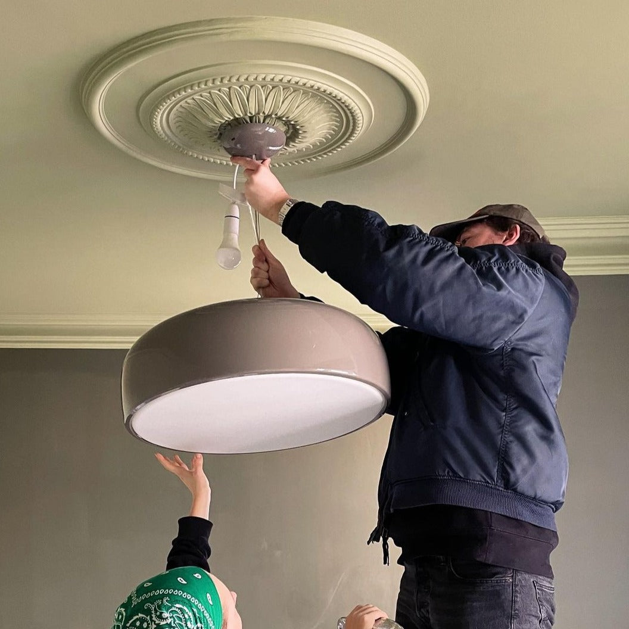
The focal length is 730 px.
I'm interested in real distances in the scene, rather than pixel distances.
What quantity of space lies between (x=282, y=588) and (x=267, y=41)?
1.93 meters

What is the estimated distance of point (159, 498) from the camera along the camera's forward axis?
261cm

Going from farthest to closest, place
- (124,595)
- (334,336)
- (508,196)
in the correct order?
(124,595) → (508,196) → (334,336)

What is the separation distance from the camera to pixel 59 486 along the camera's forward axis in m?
2.63

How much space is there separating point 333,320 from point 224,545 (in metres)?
1.87

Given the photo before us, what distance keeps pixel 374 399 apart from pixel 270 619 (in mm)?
1769

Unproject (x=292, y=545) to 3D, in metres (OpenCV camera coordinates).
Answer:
(-0.07, 0.79, 2.52)

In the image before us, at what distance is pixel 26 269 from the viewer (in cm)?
212

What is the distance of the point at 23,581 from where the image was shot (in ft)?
8.34

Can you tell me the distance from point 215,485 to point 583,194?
5.32 ft

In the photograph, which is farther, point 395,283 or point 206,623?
point 206,623

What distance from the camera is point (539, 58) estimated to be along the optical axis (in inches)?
44.7

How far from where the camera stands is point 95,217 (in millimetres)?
1756

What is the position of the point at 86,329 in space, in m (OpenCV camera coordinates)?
(-0.82, 0.05, 2.65)

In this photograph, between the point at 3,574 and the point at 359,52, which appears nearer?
the point at 359,52

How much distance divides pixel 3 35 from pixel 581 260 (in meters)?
1.42

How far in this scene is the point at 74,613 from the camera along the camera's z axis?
2.50 meters

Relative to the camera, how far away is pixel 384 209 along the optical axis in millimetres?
1718

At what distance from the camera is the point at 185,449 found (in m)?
1.09

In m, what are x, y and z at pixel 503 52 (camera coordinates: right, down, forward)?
(0.29, -0.40, 1.12)

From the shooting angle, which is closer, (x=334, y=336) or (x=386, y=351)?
(x=334, y=336)

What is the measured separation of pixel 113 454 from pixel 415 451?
75.1 inches

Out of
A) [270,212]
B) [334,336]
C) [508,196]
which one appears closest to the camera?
[334,336]
